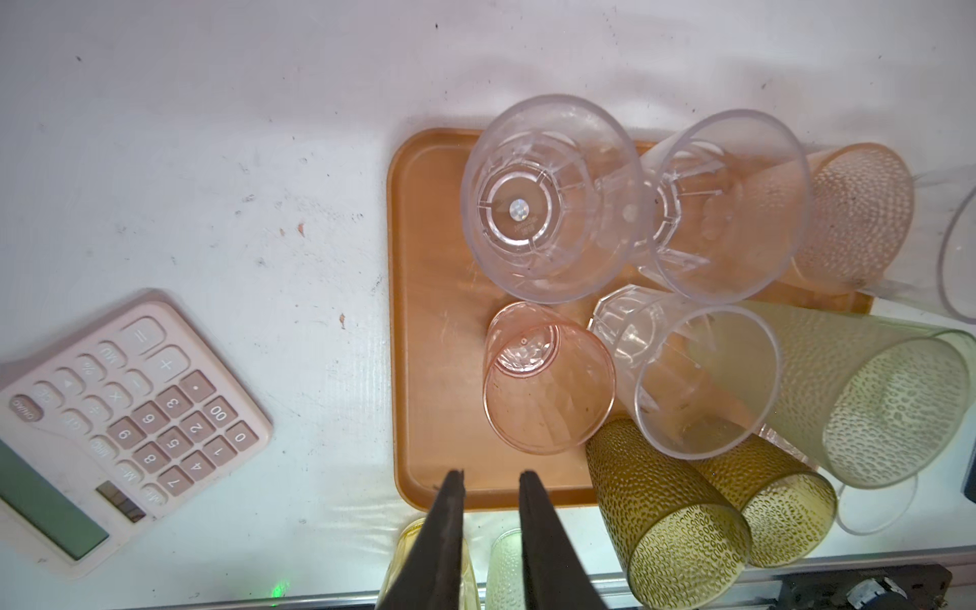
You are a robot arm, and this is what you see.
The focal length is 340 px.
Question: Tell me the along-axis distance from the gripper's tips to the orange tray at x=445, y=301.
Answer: ~6.2 inches.

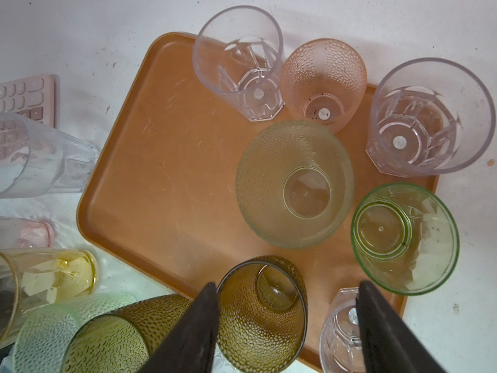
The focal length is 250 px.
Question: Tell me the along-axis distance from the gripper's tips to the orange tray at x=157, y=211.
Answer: ~7.1 inches.

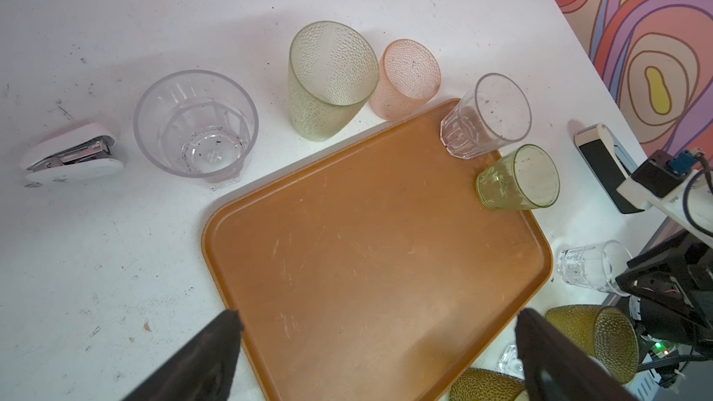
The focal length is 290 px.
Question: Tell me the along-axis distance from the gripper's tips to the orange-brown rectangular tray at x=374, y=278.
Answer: ~6.9 inches.

